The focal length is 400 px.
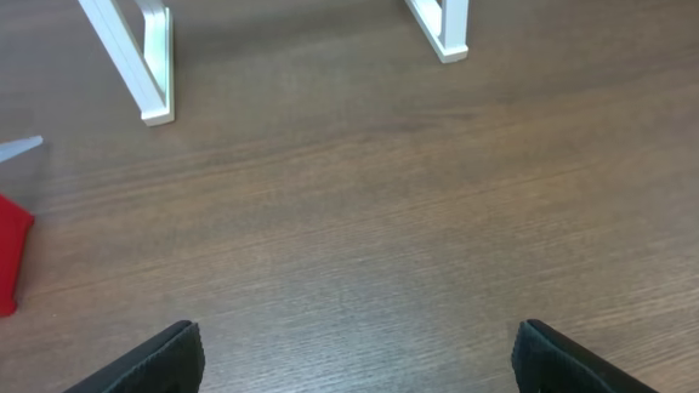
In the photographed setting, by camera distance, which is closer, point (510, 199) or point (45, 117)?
point (510, 199)

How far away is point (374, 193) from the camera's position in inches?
12.27

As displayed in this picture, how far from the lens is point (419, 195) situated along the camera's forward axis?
30.8cm

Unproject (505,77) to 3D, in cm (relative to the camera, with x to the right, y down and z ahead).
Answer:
(14.6, -11.1, 37.0)

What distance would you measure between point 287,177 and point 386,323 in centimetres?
14.0

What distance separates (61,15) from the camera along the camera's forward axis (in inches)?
18.24

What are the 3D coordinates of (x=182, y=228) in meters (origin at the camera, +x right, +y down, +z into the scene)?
(-0.127, 0.025, 0.305)

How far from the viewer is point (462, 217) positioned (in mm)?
295

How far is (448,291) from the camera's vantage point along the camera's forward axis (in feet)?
0.87

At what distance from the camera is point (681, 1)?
0.41 m

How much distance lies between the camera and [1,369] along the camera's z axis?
10.16 inches

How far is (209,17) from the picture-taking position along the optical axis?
1.464 feet

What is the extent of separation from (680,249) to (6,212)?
1.588 ft

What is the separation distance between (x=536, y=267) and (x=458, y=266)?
0.178ft

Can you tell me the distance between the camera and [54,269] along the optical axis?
294 mm

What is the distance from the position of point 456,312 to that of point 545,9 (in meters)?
0.35

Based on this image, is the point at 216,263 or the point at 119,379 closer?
the point at 119,379

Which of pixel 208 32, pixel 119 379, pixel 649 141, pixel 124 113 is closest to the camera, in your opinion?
pixel 119 379

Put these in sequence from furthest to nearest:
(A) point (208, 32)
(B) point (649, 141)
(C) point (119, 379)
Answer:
(A) point (208, 32) > (B) point (649, 141) > (C) point (119, 379)

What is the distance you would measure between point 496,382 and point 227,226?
21.4 cm

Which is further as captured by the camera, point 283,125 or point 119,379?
point 283,125

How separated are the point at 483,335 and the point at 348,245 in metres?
0.11

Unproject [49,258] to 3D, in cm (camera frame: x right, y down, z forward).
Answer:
(-22.4, 4.7, 29.9)
